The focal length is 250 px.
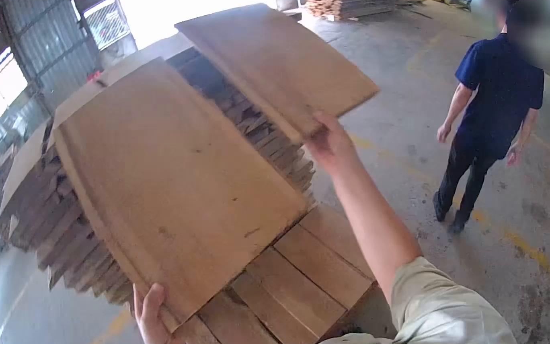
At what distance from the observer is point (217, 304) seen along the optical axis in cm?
105.2

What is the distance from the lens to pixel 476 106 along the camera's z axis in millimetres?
983

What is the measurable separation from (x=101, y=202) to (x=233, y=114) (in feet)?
1.57

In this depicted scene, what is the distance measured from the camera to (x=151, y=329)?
10.52 inches

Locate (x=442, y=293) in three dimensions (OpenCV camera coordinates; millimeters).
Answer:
(213, 153, 235)

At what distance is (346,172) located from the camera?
43.9 cm

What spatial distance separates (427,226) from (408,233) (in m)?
1.60

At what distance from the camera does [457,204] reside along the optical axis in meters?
1.46

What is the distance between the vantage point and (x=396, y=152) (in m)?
2.28

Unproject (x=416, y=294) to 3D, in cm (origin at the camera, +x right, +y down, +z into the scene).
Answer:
(19.2, 16.5, 26.6)

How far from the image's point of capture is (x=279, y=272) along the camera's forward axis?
1.09m

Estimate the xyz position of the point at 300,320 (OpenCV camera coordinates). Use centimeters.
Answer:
(10.2, 63.6, 92.6)

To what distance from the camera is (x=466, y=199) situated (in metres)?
1.39

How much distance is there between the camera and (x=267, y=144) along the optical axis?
2.888 feet

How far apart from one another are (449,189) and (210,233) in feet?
5.75
